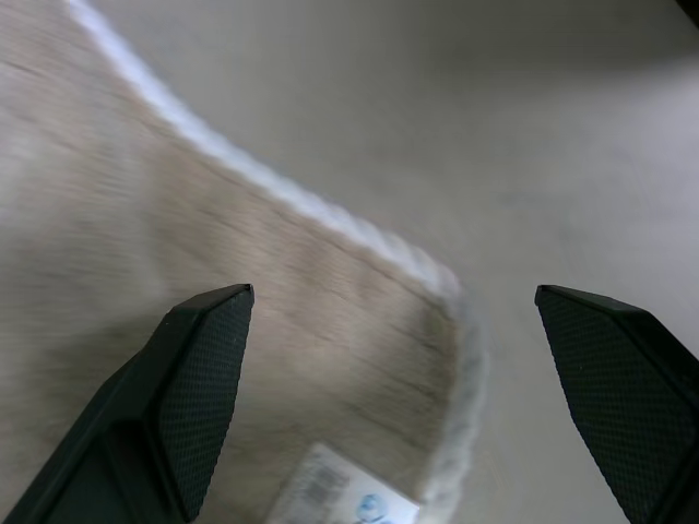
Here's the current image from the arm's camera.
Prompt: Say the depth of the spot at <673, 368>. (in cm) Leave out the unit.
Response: 6.5

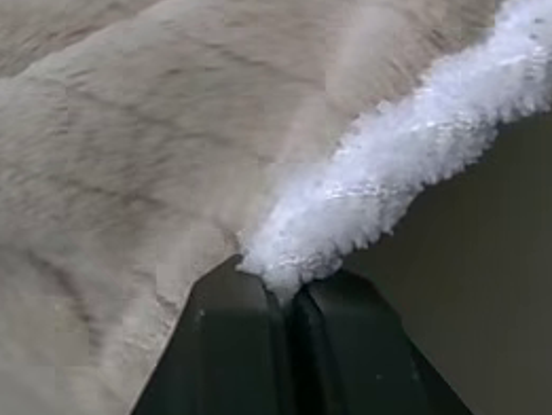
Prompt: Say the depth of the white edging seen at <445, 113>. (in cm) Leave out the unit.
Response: 8.4

